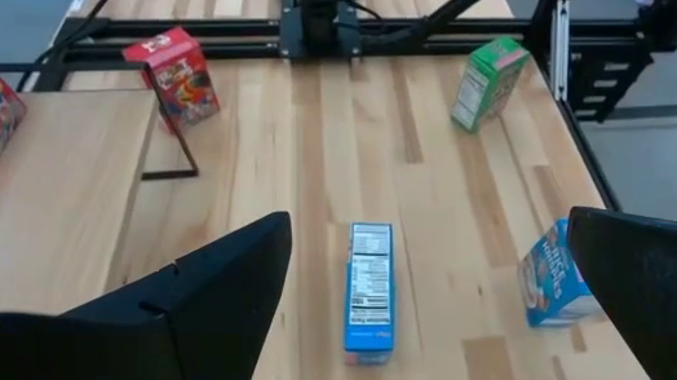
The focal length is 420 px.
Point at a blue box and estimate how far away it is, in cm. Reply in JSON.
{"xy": [370, 288], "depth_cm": 39.4}
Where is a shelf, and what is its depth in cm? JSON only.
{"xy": [62, 179], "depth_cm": 33.5}
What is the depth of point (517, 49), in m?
0.546
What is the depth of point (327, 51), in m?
0.653
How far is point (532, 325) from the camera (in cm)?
44.8
